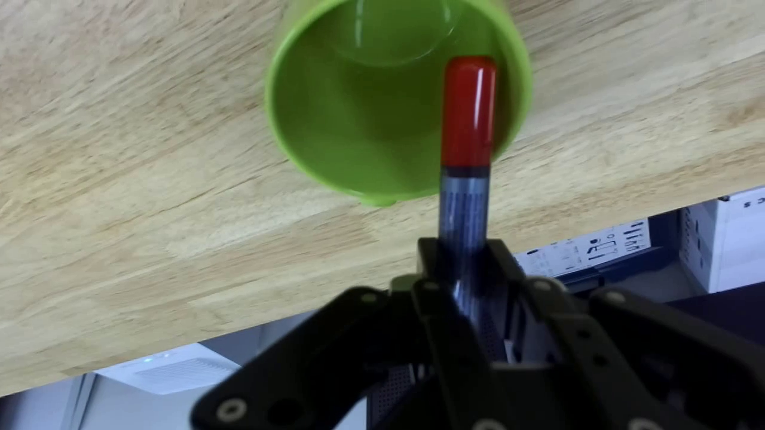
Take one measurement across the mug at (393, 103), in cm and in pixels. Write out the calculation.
True size ~ 8.5 cm
Endpoints: (265, 103), (530, 103)
Size in the image = 530 - 265 = 265 px
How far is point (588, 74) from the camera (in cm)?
24.3
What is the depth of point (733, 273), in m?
0.662
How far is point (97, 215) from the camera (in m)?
0.326
